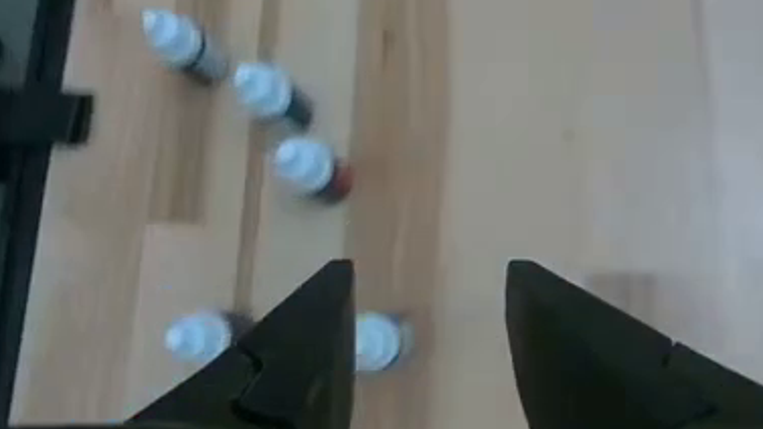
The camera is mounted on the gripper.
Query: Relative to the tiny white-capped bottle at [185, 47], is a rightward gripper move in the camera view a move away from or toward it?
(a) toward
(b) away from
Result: (b) away from
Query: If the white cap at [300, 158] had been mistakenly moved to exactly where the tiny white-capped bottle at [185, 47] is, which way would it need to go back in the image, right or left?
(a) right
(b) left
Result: (a) right
